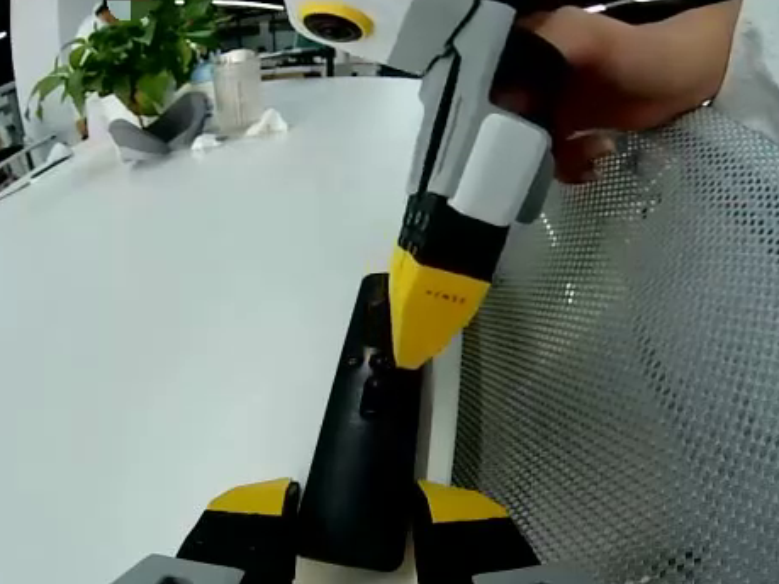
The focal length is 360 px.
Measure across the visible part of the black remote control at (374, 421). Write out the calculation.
True size: about 3.6 cm
Opposite edges: (326, 412), (416, 429)
Apparent size = sqrt((416 - 326)^2 + (429 - 412)^2) = 92 px
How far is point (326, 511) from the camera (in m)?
0.108
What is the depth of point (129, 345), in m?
0.182
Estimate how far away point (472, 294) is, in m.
0.108
